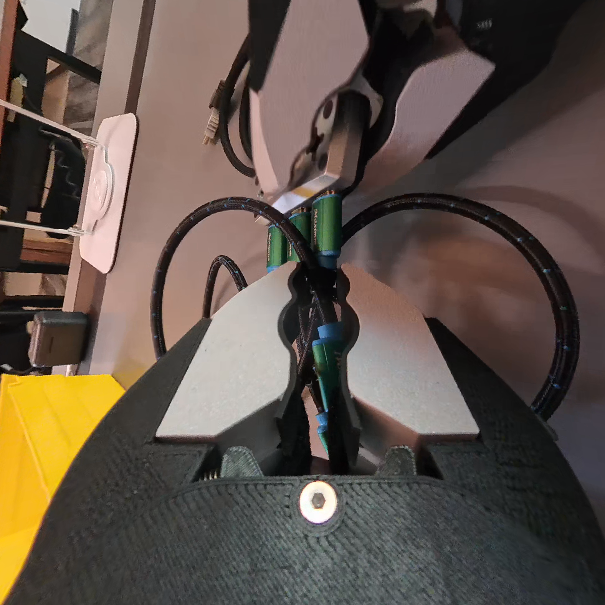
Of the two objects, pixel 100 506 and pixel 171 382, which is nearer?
pixel 100 506

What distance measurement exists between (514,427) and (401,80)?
109mm

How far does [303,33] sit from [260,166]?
54mm

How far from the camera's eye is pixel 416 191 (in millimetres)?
161

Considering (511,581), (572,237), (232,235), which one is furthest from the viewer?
(232,235)

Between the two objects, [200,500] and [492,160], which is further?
[492,160]

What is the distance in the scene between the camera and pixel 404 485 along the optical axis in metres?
0.052

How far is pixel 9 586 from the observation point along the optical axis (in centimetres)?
35.4

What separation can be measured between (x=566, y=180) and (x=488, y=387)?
0.353 feet

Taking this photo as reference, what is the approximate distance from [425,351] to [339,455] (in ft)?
0.216

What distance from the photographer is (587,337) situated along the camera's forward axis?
0.375 ft

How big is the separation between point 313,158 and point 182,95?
0.300 meters

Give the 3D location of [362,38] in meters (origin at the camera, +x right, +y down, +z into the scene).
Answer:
(0.018, -0.080, 0.089)

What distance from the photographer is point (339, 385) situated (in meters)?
0.128

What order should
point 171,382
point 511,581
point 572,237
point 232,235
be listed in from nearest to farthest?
1. point 511,581
2. point 171,382
3. point 572,237
4. point 232,235

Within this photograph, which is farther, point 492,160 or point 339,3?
point 492,160

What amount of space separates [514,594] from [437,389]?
0.117 ft

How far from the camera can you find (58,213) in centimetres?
170.0

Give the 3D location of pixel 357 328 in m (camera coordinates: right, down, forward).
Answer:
(0.017, 0.007, 0.091)

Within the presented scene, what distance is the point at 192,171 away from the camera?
1.039ft

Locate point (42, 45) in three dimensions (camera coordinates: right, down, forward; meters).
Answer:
(-1.015, -1.013, 1.236)

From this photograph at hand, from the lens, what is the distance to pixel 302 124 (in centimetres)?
11.2

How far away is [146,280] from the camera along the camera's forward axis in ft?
1.232
